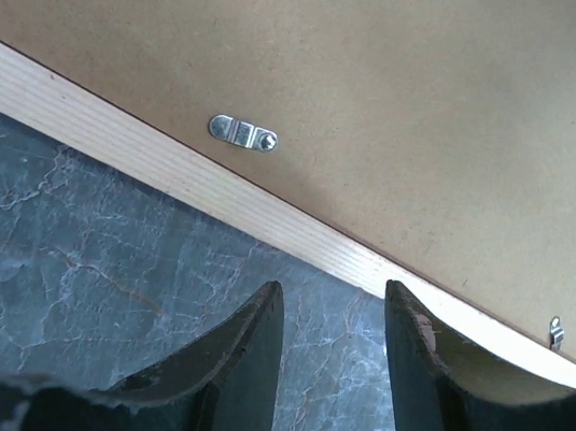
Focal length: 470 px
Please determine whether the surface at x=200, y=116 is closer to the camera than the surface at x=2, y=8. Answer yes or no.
No
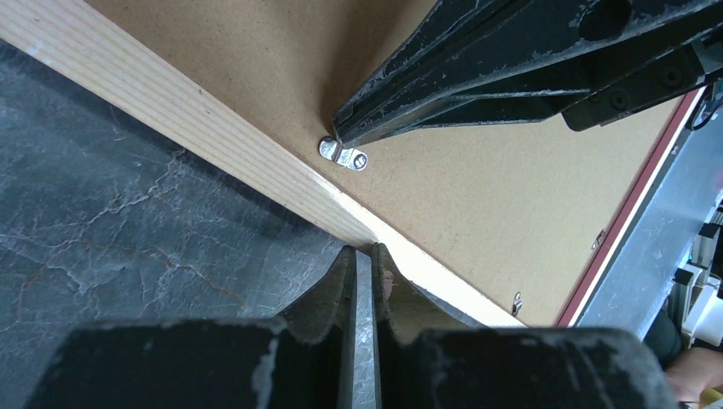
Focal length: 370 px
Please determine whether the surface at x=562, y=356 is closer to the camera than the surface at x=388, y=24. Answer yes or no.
Yes
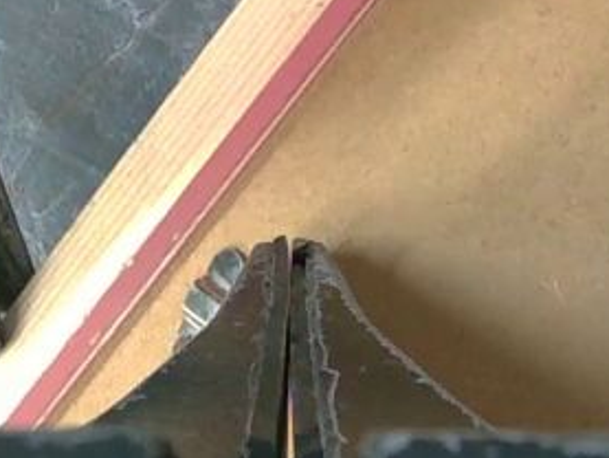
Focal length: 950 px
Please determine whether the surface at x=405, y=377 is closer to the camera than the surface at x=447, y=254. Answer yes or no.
Yes
